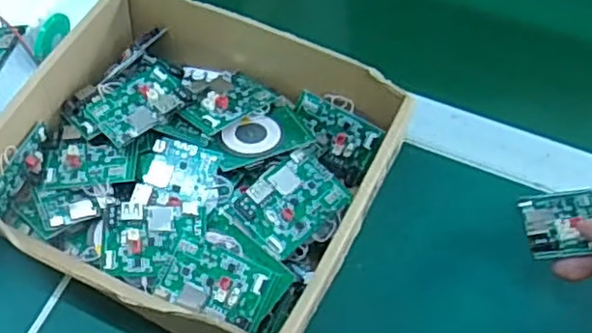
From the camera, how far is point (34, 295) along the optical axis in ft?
1.278

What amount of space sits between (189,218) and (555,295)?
0.714ft

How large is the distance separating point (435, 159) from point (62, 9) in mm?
287

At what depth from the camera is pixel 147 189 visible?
39.8 cm

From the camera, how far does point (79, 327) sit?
383mm

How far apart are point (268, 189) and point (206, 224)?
0.041 m

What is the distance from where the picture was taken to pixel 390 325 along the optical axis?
15.95 inches

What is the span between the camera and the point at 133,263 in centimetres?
38.1

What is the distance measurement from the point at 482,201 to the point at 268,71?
0.529 ft

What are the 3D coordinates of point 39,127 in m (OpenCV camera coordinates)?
(-0.161, -0.024, 0.405)

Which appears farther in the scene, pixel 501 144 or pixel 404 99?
pixel 501 144

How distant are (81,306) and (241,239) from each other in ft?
0.349

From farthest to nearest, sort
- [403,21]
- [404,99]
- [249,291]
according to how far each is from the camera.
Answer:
[403,21] > [404,99] > [249,291]

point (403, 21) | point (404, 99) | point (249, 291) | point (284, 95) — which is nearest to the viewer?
point (249, 291)

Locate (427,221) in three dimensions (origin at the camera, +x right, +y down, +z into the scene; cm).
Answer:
(8.0, 3.5, 44.8)

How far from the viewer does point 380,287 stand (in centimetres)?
41.7

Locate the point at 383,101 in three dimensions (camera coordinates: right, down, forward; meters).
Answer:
(0.050, -0.038, 0.417)

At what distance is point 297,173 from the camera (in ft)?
1.317

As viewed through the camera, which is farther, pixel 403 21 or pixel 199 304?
pixel 403 21

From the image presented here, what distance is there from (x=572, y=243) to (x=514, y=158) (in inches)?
3.80

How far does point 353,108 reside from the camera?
1.441ft

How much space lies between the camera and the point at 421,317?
0.411m

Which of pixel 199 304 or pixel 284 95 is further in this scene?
pixel 284 95
